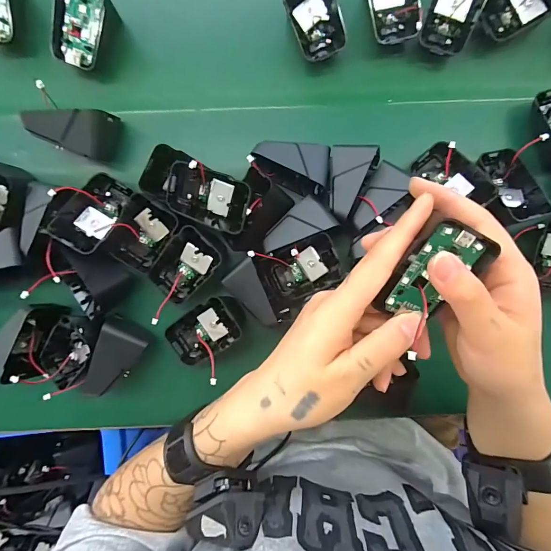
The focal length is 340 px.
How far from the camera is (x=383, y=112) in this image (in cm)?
32.1

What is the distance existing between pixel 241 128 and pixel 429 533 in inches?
14.18

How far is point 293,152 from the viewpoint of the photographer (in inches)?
10.96

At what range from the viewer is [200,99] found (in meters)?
0.328

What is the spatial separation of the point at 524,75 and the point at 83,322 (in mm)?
478

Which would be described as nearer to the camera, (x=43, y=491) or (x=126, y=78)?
(x=126, y=78)

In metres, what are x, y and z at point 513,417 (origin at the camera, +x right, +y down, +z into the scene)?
(0.156, 0.092, 0.215)

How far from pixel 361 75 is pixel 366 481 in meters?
0.367

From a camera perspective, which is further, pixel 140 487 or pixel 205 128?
pixel 205 128

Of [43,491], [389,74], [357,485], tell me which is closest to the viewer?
[357,485]

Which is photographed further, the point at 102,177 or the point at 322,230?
the point at 102,177

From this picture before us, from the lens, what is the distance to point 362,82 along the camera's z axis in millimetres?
318

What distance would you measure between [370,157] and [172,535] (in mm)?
337

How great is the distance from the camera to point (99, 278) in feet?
0.983

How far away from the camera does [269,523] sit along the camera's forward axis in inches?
8.99

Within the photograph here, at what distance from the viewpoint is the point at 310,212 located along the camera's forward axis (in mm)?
285

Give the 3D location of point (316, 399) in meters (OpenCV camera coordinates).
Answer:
(0.025, 0.071, 0.197)

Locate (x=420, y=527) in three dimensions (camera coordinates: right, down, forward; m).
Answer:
(0.102, 0.174, 0.235)

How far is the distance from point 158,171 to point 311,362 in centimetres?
20.1

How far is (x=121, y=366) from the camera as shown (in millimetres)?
305

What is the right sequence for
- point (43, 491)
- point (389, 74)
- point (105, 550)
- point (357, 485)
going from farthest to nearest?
point (43, 491), point (389, 74), point (357, 485), point (105, 550)

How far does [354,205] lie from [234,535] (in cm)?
24.5

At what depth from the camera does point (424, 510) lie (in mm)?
245
